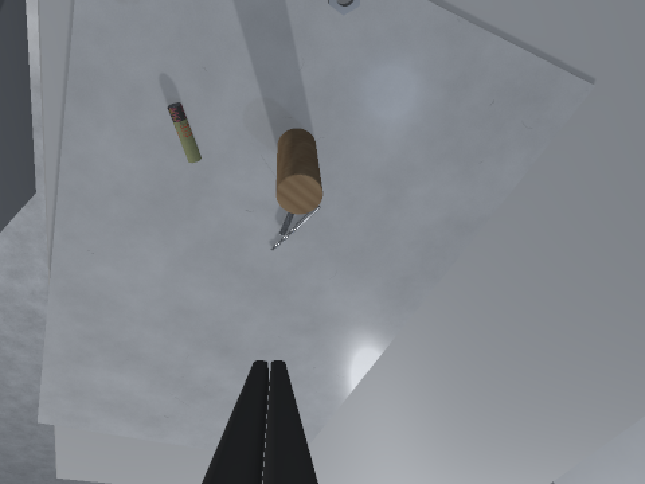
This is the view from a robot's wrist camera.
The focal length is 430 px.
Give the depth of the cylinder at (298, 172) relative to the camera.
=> 10.6 in
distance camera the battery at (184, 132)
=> 12.2 in
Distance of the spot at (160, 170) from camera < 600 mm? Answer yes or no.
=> Yes
